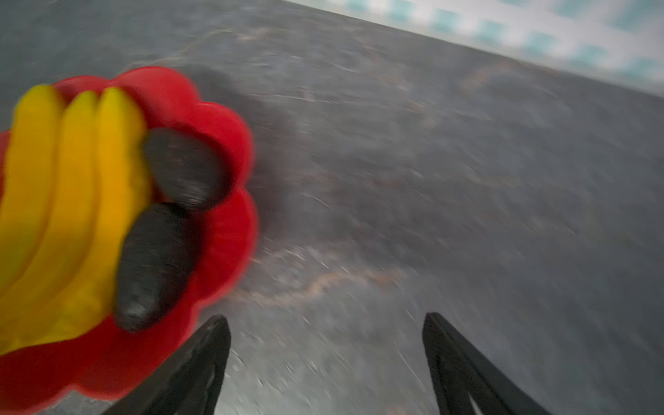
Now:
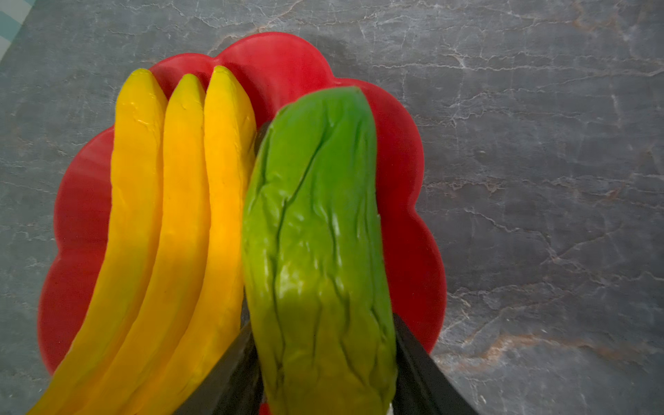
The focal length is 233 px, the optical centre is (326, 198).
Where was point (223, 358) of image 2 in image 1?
on the gripper
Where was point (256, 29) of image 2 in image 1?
[161, 60]
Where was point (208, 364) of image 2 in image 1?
[83, 305]
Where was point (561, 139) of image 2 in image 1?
[363, 147]
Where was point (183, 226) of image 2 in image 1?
[74, 207]
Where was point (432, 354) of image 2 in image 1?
[273, 293]
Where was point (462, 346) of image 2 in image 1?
[293, 285]
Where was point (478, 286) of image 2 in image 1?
[307, 245]
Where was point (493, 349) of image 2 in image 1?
[313, 285]
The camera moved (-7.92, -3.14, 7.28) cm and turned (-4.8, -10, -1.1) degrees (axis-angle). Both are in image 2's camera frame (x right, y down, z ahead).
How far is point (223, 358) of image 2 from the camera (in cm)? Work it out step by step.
Same point in image 1: it moves with the camera, so can't triangulate
Depth ≈ 7.3 cm
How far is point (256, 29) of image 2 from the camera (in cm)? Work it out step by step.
Same point in image 1: (161, 60)
Lens distortion: small, but non-square pixels can throw off triangulation
Depth ≈ 22.5 cm
